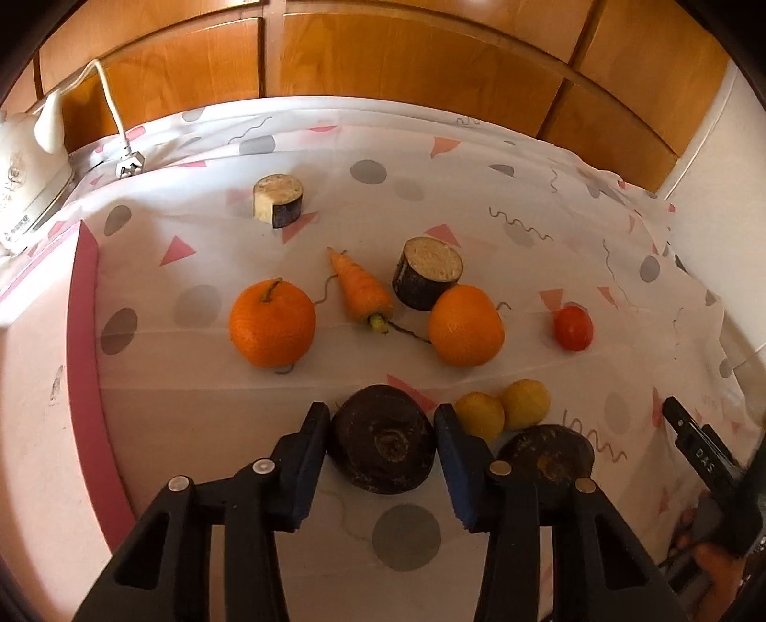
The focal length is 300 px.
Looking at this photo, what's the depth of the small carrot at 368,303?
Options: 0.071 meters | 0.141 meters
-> 0.141 meters
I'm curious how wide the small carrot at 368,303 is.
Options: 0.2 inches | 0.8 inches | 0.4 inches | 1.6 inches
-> 0.8 inches
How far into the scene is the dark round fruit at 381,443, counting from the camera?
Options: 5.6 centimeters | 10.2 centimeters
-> 10.2 centimeters
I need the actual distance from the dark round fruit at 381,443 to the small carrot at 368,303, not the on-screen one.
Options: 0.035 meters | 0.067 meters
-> 0.067 meters
